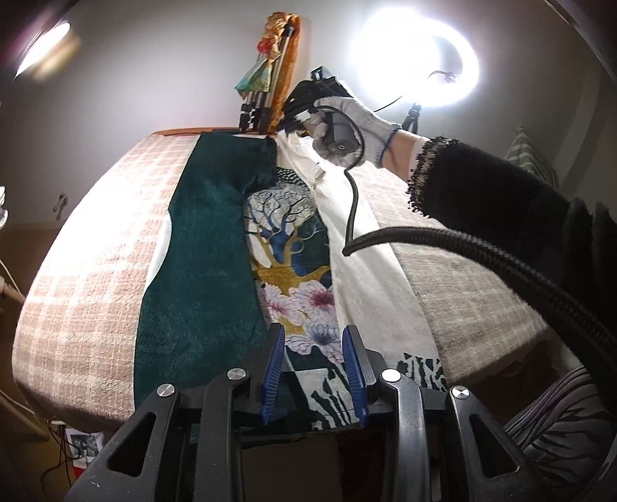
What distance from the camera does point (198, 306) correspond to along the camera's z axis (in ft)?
0.573

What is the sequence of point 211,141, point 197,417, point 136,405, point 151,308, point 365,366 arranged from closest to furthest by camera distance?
point 197,417 < point 365,366 < point 136,405 < point 151,308 < point 211,141

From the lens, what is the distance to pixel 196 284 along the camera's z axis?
18.6 centimetres

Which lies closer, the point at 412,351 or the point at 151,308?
the point at 151,308

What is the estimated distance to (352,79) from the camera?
455mm

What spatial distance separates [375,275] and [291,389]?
149 mm

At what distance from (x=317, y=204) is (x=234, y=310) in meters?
0.191

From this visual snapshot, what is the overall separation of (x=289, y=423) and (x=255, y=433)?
0.024m

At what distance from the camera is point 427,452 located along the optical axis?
4.0 cm

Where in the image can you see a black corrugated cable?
(481, 251)

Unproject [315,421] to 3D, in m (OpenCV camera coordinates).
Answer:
(0.003, 0.107, 0.138)

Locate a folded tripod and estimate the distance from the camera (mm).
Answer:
(264,117), 464 mm

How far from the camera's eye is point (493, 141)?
606 mm

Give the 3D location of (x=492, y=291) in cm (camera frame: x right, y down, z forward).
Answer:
(29.4, 4.1, 29.9)

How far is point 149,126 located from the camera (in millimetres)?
430

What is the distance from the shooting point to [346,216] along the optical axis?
0.308m

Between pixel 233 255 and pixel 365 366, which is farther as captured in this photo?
pixel 233 255

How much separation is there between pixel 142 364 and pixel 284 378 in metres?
0.108

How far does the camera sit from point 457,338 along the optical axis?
8.58 inches

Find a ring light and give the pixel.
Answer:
(420, 65)
